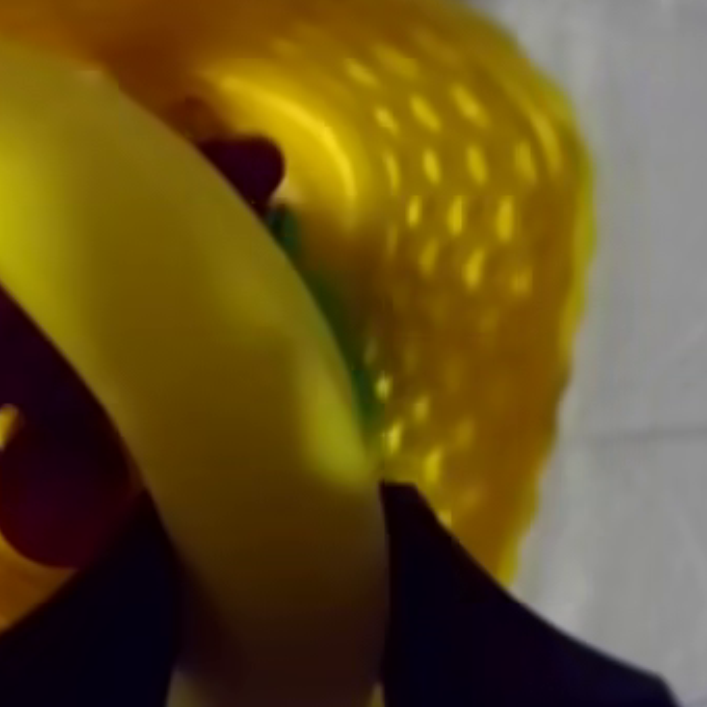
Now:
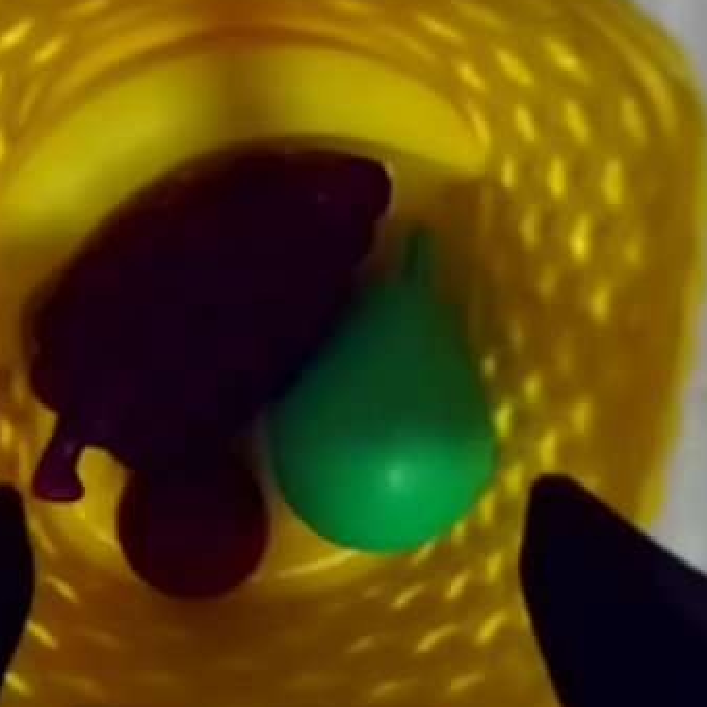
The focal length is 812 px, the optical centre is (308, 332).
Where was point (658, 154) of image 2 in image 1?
[545, 194]
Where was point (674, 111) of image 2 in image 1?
[560, 154]
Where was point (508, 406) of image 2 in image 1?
[399, 425]
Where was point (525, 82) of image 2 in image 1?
[432, 126]
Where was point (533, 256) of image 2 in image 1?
[429, 286]
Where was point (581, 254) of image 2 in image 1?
[472, 284]
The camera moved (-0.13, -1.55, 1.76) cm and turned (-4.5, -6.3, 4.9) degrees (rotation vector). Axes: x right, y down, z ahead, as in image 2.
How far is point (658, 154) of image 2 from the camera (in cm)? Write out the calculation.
Match in image 1: (545, 194)
Lens distortion: too large to triangulate
Depth ~ 16.2 cm
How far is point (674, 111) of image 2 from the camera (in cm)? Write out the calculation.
Match in image 1: (560, 154)
Lens distortion: too large to triangulate
Depth ~ 14.7 cm
